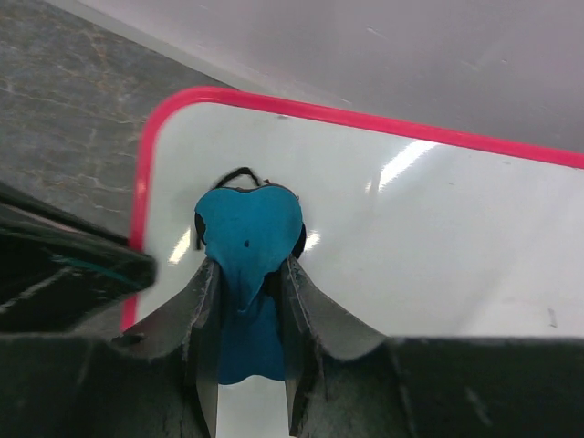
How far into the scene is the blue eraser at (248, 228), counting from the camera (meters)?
Around 0.135 meters.
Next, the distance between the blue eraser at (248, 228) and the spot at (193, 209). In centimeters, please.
Best guess: 2.7 centimeters.
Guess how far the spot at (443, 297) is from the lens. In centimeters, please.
17.0 centimeters from the camera.
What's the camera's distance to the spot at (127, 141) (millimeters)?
Around 369 millimeters.
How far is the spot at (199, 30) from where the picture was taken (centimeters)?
The spot at (199, 30) sits about 42.4 centimeters away.
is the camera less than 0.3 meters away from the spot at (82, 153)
No.
